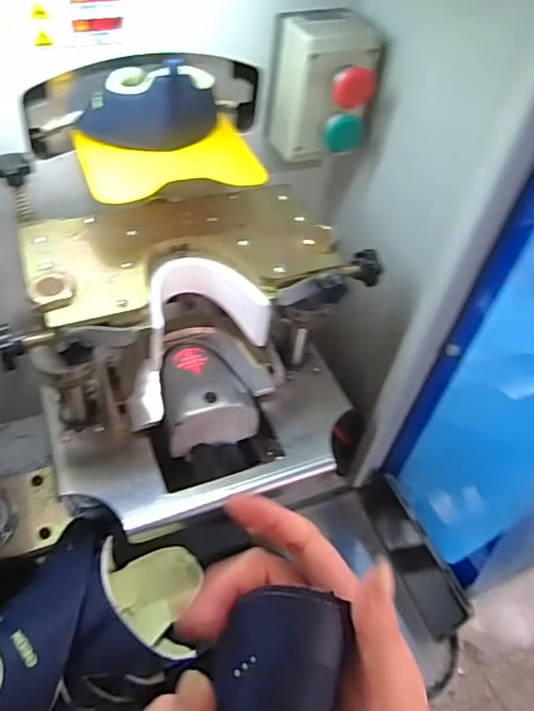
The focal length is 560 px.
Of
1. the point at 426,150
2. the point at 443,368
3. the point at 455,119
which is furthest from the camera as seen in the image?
the point at 443,368

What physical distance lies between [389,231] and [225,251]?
18.1 cm

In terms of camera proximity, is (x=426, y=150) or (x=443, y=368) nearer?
(x=426, y=150)

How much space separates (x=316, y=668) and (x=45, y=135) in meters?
0.48

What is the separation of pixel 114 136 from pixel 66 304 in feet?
0.54

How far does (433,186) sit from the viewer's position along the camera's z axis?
48.7 cm

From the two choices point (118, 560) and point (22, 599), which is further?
point (118, 560)

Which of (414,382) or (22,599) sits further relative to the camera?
(414,382)

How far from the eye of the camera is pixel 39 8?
0.40 m

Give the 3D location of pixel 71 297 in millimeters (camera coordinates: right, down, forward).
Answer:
(-164, -51, 442)

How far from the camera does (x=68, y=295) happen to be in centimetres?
43.8

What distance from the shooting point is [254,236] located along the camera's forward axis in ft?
1.71

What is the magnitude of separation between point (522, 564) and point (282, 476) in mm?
217

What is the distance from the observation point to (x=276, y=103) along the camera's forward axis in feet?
1.80

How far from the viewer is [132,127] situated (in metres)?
0.46

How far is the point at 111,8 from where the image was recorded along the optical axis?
1.397 ft

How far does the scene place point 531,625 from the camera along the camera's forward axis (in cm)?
70.7

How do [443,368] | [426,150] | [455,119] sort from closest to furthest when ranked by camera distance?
[455,119], [426,150], [443,368]

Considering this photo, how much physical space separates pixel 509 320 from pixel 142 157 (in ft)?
1.14

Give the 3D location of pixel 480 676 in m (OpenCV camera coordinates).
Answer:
(0.477, 0.719, 1.444)

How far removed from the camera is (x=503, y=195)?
1.402ft

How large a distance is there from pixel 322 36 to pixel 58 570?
546 mm

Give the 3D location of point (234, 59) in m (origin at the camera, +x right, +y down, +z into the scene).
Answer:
(-0.033, -0.296, 0.516)
